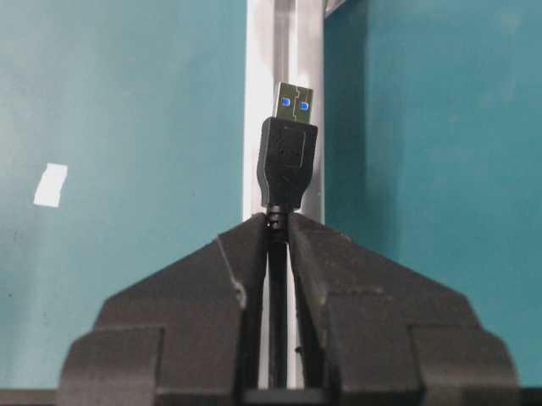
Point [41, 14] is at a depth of 243 millimeters.
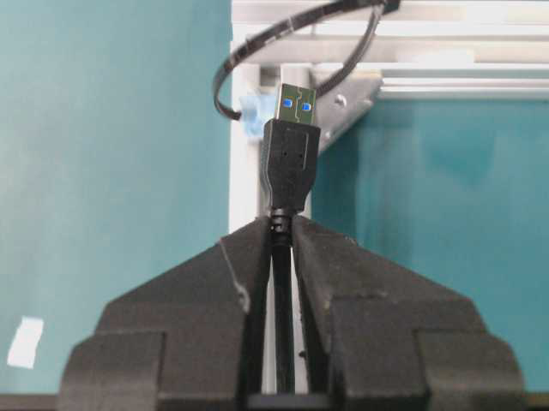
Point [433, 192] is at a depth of 226 millimeters.
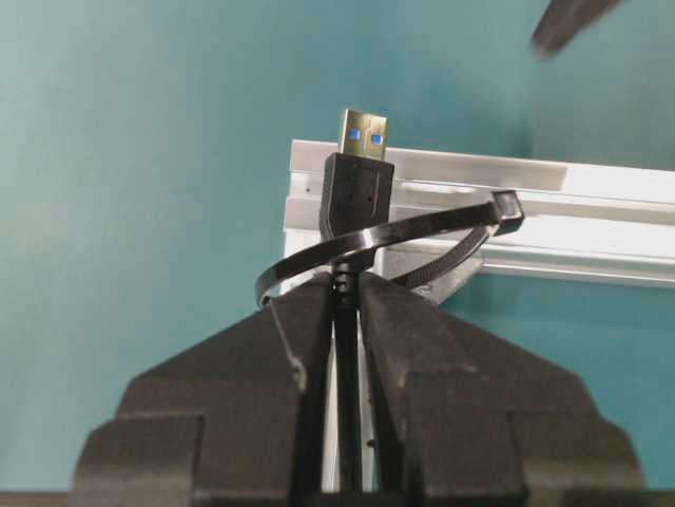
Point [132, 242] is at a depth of 220 millimeters.
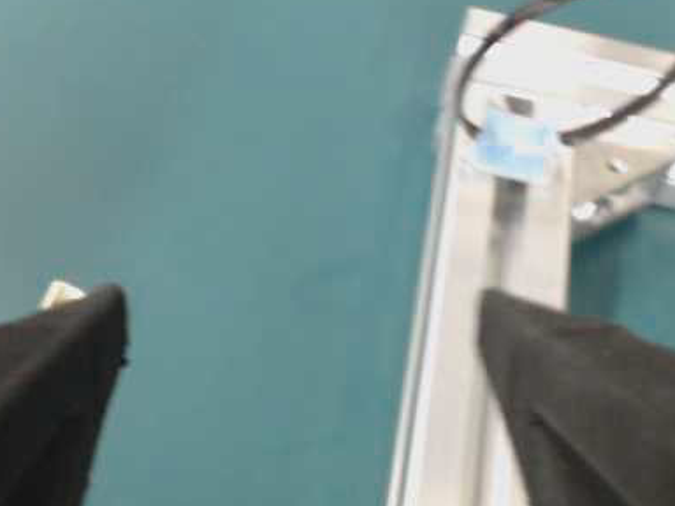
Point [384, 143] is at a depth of 310 millimeters.
